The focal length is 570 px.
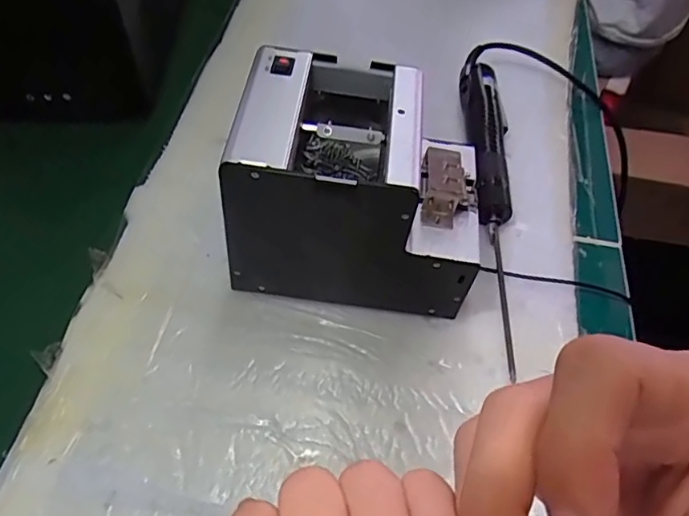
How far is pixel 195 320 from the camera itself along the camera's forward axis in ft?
1.448

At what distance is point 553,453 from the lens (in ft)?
0.380

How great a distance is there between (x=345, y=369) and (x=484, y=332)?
0.116 metres

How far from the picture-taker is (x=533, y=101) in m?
0.608

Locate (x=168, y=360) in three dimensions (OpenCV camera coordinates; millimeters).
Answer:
(-130, 76, 422)

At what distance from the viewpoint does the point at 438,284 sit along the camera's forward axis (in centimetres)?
42.0

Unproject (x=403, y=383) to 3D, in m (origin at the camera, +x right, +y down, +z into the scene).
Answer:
(0.044, 0.094, 0.426)

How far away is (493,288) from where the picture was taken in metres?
0.469

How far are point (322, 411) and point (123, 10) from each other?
394 mm

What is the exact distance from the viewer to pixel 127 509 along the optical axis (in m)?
0.360

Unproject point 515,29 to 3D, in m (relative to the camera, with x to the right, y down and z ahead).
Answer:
(0.254, -0.341, 0.850)

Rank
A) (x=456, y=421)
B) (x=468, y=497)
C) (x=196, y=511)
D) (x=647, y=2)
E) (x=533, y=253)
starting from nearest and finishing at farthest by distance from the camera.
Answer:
(x=468, y=497) → (x=196, y=511) → (x=456, y=421) → (x=533, y=253) → (x=647, y=2)

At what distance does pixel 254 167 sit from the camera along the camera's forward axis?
344mm

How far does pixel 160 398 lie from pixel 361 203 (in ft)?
0.654

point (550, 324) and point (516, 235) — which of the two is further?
point (516, 235)

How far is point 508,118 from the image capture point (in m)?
0.589

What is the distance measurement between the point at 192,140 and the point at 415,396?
310mm

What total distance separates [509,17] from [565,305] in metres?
0.530

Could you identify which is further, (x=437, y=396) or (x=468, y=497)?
(x=437, y=396)

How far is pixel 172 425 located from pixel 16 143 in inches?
14.99

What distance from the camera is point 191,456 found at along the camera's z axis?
381 mm

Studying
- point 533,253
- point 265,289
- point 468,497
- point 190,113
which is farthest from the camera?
point 190,113

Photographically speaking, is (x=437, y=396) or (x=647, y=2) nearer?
(x=437, y=396)
